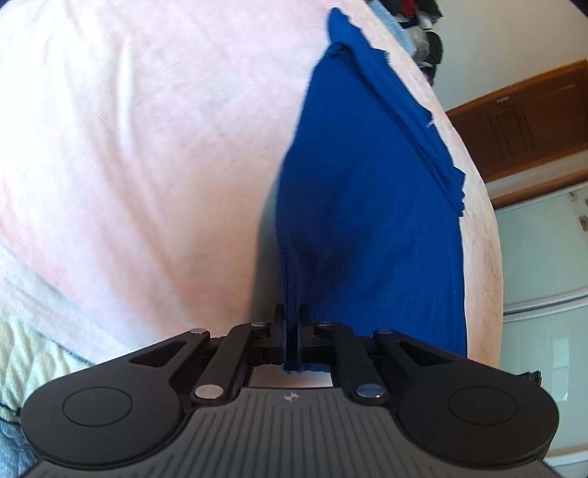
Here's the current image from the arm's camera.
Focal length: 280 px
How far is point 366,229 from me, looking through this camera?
~9.6 inches
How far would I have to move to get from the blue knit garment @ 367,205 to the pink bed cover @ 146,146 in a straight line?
~7.9 inches
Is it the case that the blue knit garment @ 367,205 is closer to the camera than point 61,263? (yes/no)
no
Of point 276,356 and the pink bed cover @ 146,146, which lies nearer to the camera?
point 276,356
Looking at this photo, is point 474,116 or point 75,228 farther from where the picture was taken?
point 474,116
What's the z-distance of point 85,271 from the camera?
~4.1 inches
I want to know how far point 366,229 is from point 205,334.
~7.4 inches
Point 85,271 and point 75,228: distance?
~0.8 inches
